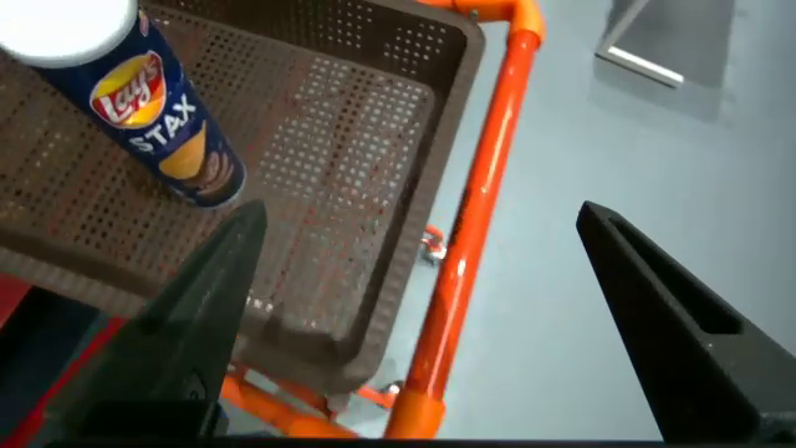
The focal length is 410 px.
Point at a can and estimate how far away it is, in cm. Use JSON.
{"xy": [117, 74], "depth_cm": 21.5}
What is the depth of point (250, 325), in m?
0.36
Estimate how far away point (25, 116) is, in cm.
40.7
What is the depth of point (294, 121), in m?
0.43
